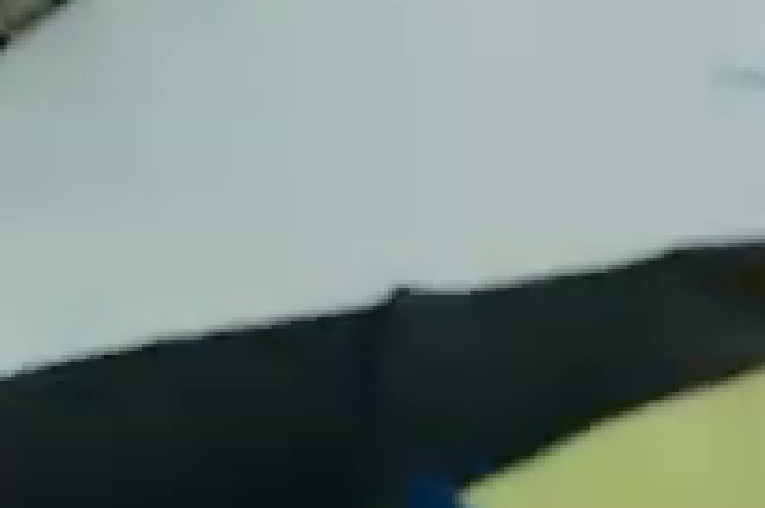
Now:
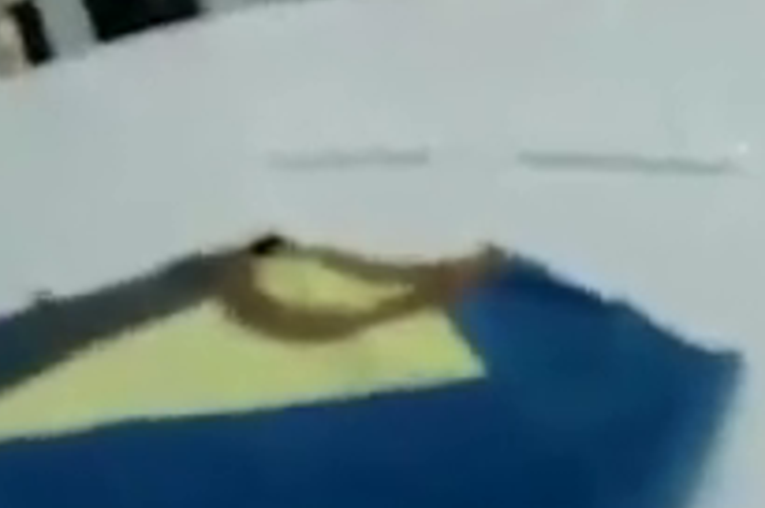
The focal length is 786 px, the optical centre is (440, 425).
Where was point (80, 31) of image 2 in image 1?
out of view
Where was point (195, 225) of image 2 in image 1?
[654, 180]
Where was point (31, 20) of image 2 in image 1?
out of view
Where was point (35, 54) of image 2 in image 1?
out of view
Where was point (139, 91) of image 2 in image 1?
out of view
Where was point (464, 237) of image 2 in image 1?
out of view
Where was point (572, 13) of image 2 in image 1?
out of view
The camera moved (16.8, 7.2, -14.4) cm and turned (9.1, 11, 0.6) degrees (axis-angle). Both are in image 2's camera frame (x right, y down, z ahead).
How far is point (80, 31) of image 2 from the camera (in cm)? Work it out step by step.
In image 1: out of view, so can't triangulate
Depth: about 269.5 cm
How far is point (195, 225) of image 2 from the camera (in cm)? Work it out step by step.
In image 1: (654, 180)
Lens distortion: too large to triangulate
Depth: about 43.8 cm
